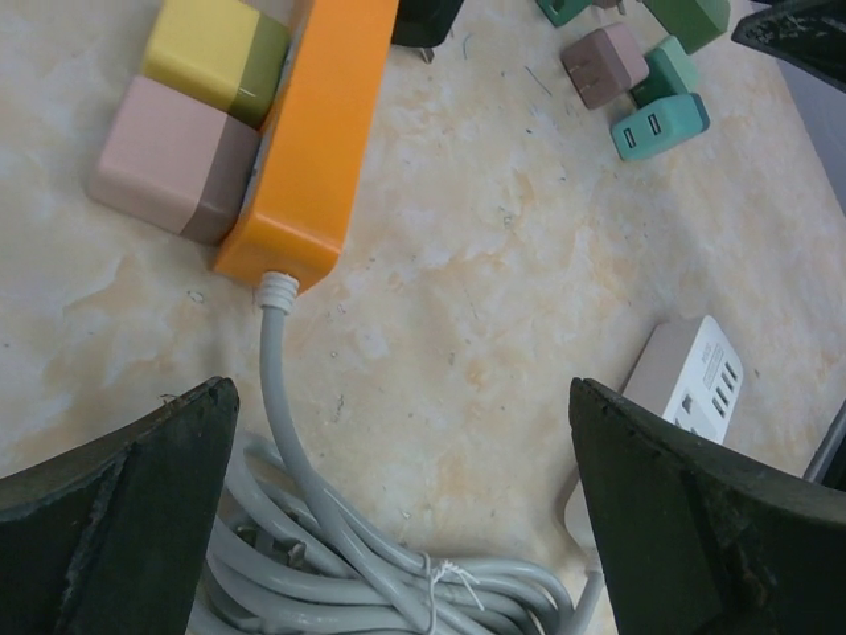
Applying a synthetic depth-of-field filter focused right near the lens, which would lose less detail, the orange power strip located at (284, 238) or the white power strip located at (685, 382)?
the orange power strip
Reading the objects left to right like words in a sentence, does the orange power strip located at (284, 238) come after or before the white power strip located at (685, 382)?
before
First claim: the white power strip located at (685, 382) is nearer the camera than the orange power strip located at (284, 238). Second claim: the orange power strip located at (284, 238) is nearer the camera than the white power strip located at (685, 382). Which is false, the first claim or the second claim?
the first claim
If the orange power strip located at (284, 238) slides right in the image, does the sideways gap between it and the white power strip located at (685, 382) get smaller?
yes
